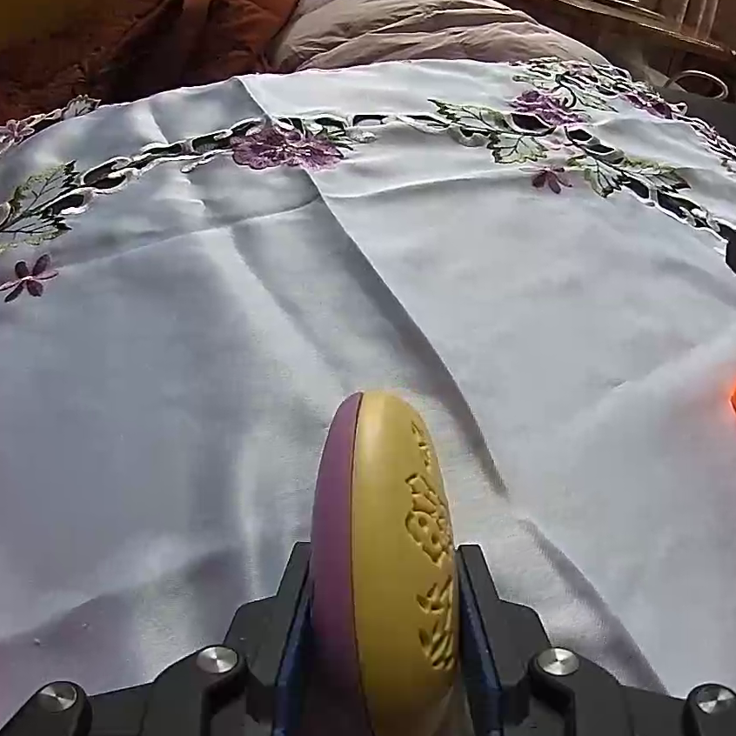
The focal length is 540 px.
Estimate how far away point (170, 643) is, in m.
0.112
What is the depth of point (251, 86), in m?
0.320
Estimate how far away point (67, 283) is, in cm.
18.6
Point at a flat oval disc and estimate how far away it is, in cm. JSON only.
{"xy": [398, 576], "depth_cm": 8.9}
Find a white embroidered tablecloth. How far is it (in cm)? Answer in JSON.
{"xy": [242, 366], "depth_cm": 16.8}
